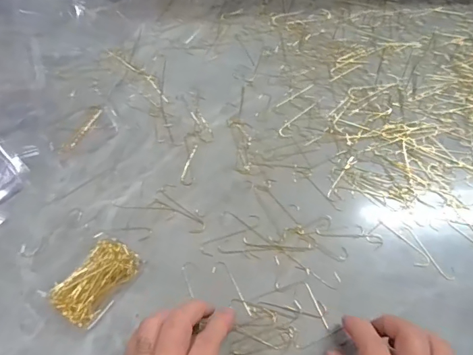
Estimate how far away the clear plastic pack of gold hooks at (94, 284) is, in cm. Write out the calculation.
Opposite edges: (126, 245), (63, 316)
True size ≈ 8.2 cm
Size in pixels = √((126 - 63)² + (316 - 245)²) = 95 px
Focal length ≈ 430 px
Distance = focal length × true size / size in pixels = 430 × 8.2 / 95 = 37.1 cm
